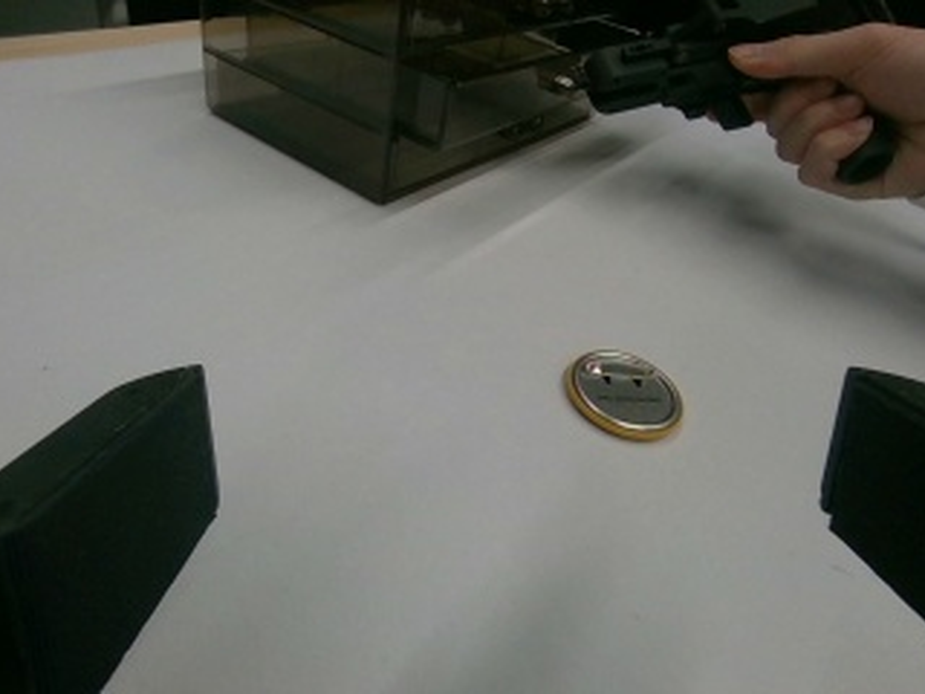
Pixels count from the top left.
> To tow the badge toward the nearer side edge of the picture, do you pull it left?
no
> If the badge were slid straight up to the top edge of the photo, would it still be in the right half?
yes
